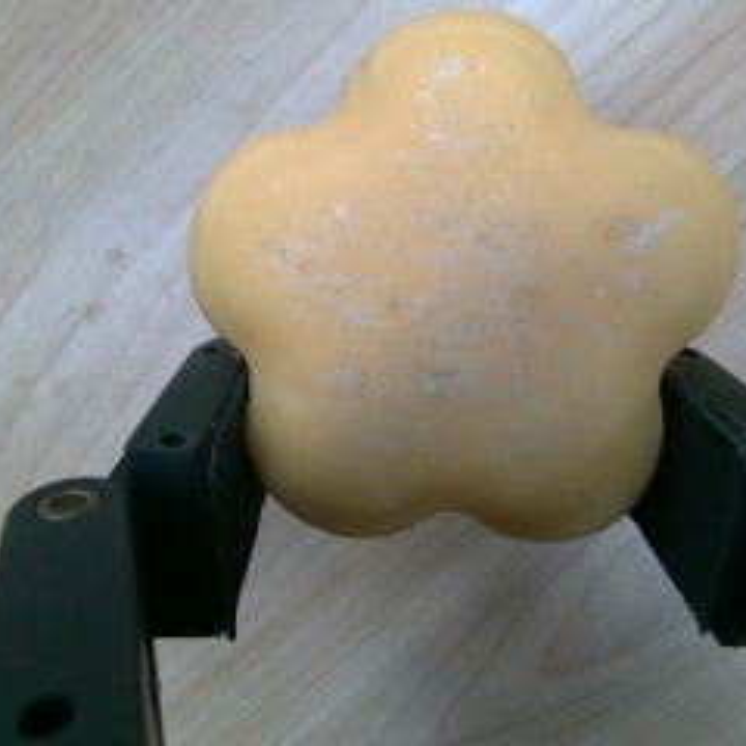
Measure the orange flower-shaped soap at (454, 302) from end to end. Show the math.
Physical size ≈ 5.4 cm
Edges: (249, 146), (657, 456)
Size in the image = sqrt((657 - 249)^2 + (456 - 146)^2) = 512 px
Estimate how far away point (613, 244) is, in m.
0.06
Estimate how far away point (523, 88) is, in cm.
6.2
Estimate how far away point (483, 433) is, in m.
0.07
